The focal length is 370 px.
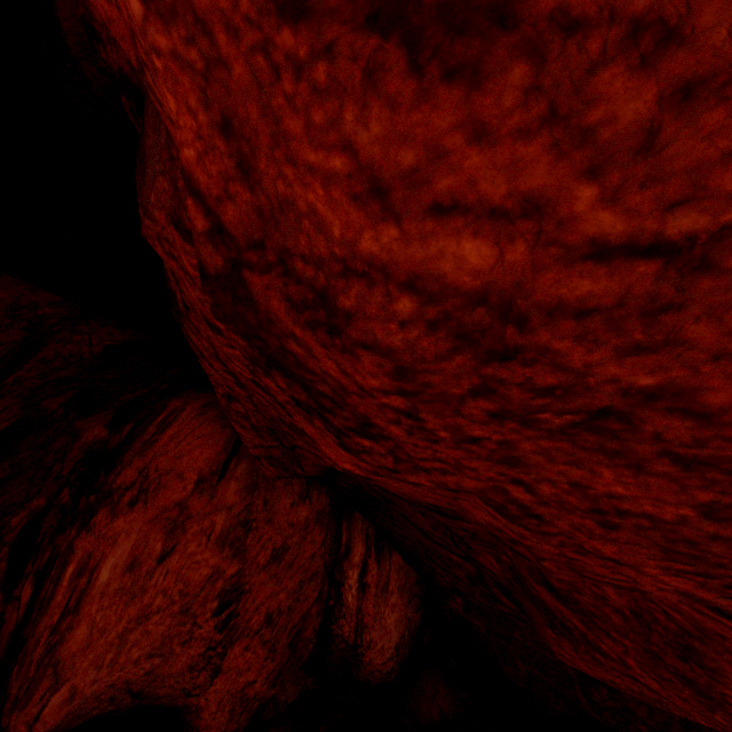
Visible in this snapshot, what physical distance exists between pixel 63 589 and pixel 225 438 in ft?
9.19

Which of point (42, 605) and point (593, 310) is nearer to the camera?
point (593, 310)

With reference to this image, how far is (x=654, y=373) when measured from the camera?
98 centimetres

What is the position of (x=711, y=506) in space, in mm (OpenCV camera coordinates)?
(1131, 458, 1196)

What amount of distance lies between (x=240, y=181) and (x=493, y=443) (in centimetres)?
132

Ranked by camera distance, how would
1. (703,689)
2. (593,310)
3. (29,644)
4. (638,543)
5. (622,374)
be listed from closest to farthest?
(593,310) < (622,374) < (638,543) < (703,689) < (29,644)

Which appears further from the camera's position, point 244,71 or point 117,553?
point 117,553

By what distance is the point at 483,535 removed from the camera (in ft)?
11.5

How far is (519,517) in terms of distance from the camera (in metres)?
1.72

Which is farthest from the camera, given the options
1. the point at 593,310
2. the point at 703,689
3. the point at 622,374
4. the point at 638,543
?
the point at 703,689

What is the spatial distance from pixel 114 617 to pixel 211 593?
1.20m

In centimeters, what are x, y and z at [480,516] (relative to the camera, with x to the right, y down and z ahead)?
(67, 87, 212)

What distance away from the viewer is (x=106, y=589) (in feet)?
16.3

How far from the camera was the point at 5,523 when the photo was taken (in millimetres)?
5324

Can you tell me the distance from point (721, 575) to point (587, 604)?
74.5 inches

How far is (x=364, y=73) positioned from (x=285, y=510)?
19.9 ft

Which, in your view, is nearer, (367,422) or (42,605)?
(367,422)

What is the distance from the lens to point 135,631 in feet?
16.5

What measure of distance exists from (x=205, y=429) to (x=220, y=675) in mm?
3573

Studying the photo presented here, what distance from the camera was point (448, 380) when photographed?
47.1 inches

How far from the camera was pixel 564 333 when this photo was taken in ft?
3.19

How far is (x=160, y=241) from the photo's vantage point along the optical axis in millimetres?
3061

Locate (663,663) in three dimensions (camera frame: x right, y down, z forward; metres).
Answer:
(2.25, 2.25, 2.76)
